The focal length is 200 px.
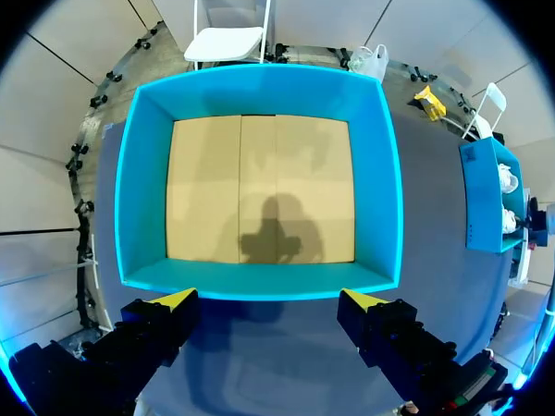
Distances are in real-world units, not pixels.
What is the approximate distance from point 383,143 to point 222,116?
29.0cm

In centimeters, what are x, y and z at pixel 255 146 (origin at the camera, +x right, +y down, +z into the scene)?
(-3.9, -11.2, 34.3)

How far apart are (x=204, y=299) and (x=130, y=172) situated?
0.263 metres

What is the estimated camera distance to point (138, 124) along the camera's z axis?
224 millimetres

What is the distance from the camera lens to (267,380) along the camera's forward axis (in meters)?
0.322

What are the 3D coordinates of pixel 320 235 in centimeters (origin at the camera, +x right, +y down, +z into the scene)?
(7.7, 4.8, 34.1)

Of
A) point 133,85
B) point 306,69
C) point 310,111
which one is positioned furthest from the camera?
point 133,85

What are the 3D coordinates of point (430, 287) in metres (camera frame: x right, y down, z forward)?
(0.391, 0.194, 0.350)

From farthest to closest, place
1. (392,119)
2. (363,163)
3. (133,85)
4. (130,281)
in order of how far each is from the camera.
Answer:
(133,85) > (392,119) > (363,163) > (130,281)

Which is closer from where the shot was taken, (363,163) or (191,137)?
(363,163)

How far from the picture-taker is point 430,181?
36.3 cm

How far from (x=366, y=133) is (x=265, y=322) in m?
0.386

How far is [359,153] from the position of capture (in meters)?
0.318

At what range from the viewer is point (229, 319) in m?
0.329

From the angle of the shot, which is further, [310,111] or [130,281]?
[310,111]

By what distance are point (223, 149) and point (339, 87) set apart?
0.229 metres

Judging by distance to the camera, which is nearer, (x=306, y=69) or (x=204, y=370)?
(x=306, y=69)

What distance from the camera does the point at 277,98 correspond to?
29.2 cm

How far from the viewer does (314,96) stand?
0.281m

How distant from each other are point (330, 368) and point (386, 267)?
12.12 inches

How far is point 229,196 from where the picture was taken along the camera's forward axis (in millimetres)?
337

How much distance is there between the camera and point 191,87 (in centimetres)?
24.0

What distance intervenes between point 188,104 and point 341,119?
29.1 cm
